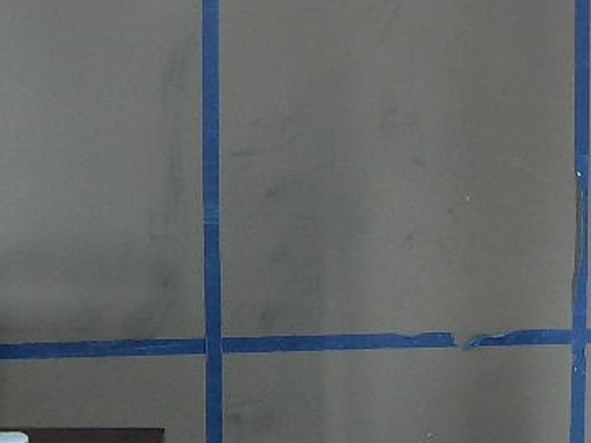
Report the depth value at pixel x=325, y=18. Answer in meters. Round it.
Around 0.47 meters
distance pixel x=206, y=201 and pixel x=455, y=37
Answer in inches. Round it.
Around 7 inches
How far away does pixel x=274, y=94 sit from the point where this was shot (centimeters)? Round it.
Around 47 centimeters
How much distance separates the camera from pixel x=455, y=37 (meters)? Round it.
Around 0.48 meters
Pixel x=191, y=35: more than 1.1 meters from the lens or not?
Nope
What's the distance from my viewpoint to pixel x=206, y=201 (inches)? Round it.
Around 19 inches
